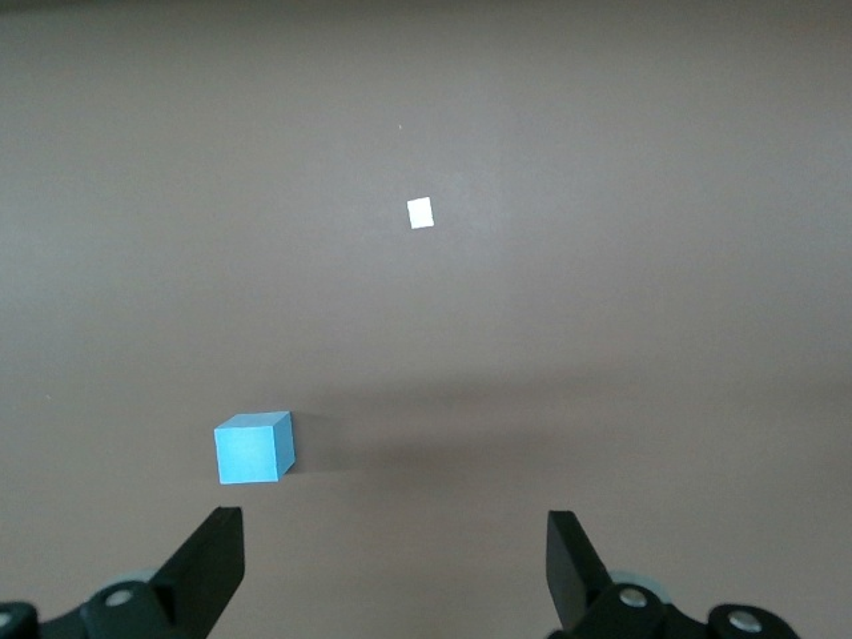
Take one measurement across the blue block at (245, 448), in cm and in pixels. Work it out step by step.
Physical size: about 8.1 cm
Edges: (217, 450), (294, 445)
Size in pixels = sqrt((294 - 217)^2 + (450 - 445)^2) = 77 px
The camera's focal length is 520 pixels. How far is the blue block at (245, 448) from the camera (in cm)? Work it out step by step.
Distance = focal length * physical size / size in pixels = 520 * 8.1 / 77 = 54.7 cm
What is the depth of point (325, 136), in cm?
54.3
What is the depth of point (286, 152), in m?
0.546
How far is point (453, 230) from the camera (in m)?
0.551
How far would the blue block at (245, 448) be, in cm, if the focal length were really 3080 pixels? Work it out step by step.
Distance = focal length * physical size / size in pixels = 3080 * 8.1 / 77 = 324.0 cm
